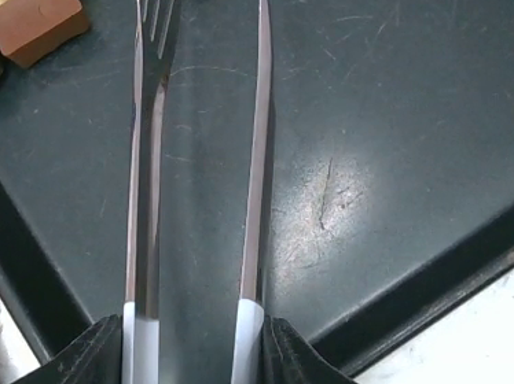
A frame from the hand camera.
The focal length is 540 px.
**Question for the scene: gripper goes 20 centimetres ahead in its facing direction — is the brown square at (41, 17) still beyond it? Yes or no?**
no

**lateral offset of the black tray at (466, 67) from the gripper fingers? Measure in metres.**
Maybe 0.100 metres to the right.

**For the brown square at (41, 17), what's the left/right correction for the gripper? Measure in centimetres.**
6.2 centimetres to the left to line up with the brown square at (41, 17).

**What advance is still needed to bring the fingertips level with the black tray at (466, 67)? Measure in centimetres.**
10.4 centimetres along the approach axis.

